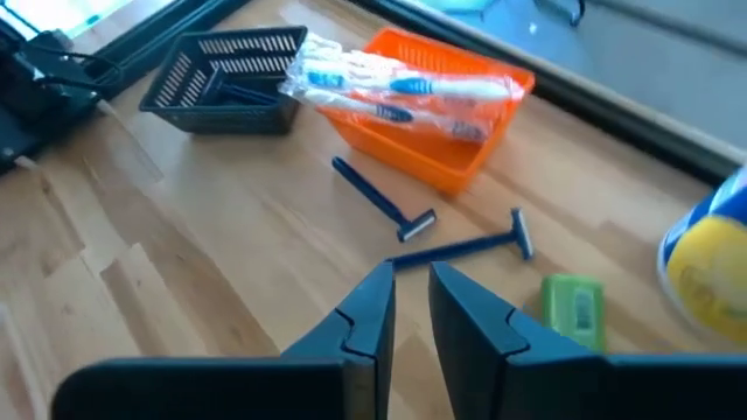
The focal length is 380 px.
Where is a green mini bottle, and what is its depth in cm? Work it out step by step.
Location: (572, 309)
Endpoints: (542, 312), (602, 312)
Apparent size = 602 - 542 = 60 px
True size ~ 3.7 cm
Depth = focal length * true size / apparent size = 380 * 3.7 / 60 = 23.4 cm
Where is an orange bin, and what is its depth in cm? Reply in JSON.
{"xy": [467, 140], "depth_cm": 33.3}
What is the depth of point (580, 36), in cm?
152.9
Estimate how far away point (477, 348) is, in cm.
6.7
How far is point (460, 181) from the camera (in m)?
0.28
